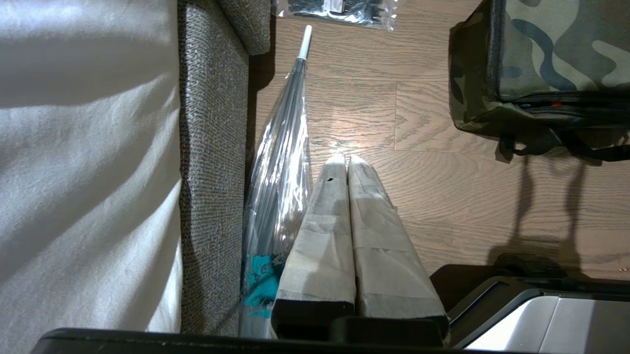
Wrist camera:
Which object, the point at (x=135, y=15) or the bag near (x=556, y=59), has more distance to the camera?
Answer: The bag near (x=556, y=59).
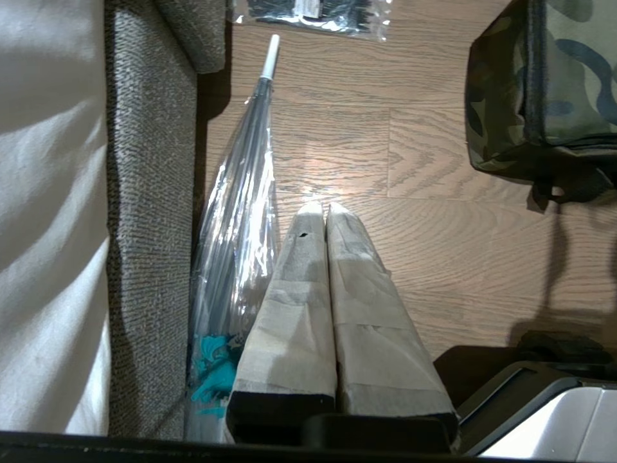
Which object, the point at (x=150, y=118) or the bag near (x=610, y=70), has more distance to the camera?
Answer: The bag near (x=610, y=70).
